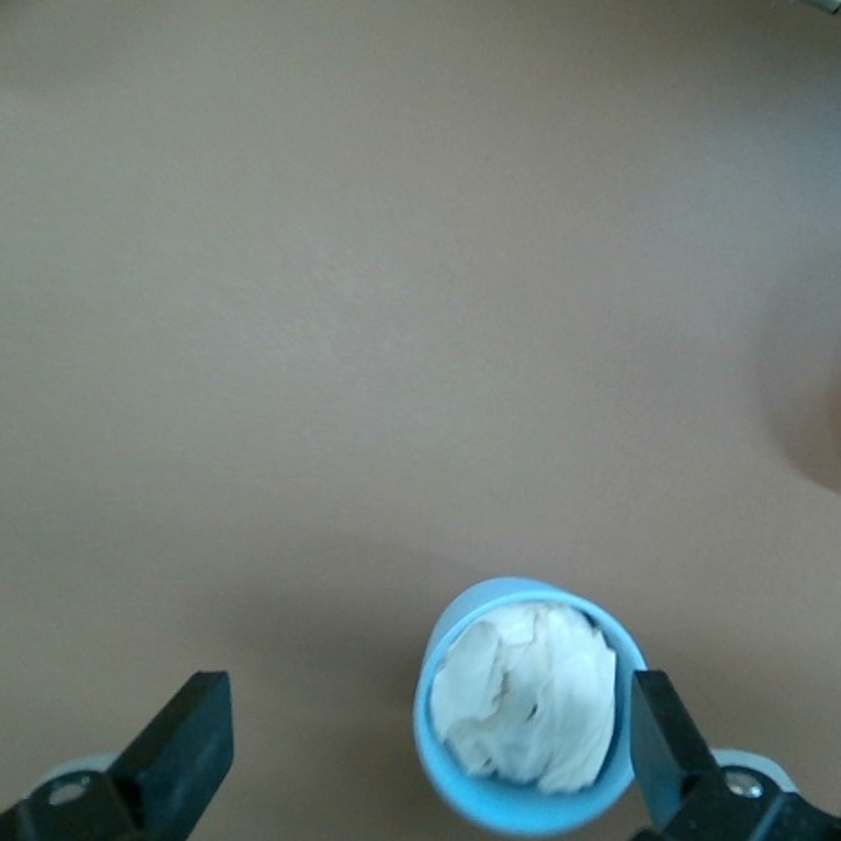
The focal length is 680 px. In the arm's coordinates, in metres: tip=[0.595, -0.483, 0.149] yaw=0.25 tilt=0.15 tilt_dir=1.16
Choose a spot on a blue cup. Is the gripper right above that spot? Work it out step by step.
Blue cup: at (507, 806)
Going straight down, the gripper lands at: (423, 570)
Error right in the image ≈ 0.025 m
Error up in the image ≈ -0.062 m
Image right, in the arm's axes = (cos(yaw), sin(yaw)) = (cos(0.25), sin(0.25)) = (0.969, 0.247)
Image up, in the arm's axes = (-sin(yaw), cos(yaw)) = (-0.247, 0.969)
Move = error right × image right + error up × image up = 0.025 × (0.969, 0.247) + (-0.062) × (-0.247, 0.969) = (0.040, -0.054) m
New position = tip + move = (0.595, -0.483) + (0.040, -0.054) = (0.635, -0.537) m
Distance to move = √(0.040² + (-0.054)²) = 0.067 m
Lined up (within 0.02 m)? 0.067 ≥ 0.02, so no
